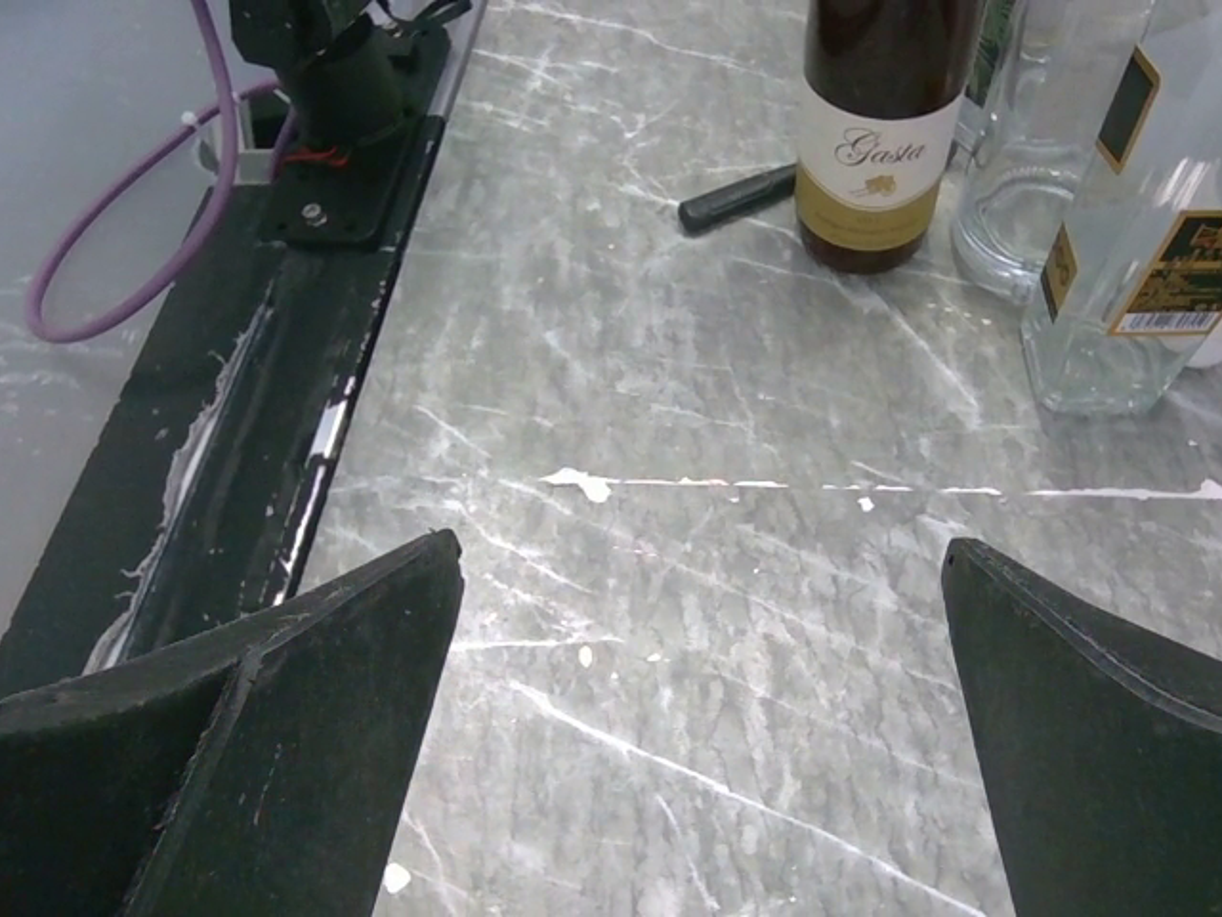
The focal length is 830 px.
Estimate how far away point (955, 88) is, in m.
0.363
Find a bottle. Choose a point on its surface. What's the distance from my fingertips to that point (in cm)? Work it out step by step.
Where the fingertips would meet: pixel (697, 559), depth ~ 14.9 cm
Bottle: pixel (884, 46), depth ~ 34.1 cm
Ahead = object depth - fingertip depth = 34.1 - 14.9 = 19.2 cm
Right of the fingertips ~ 7.0 cm
Down from the fingertips ~ -18.7 cm
Straight-line distance = sqrt(ahead**2 + right**2 + down**2) = sqrt(19.2**2 + 7.0**2 + (-18.7)**2) = 27.7 cm
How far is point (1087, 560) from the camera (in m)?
0.368
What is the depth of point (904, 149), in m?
0.378
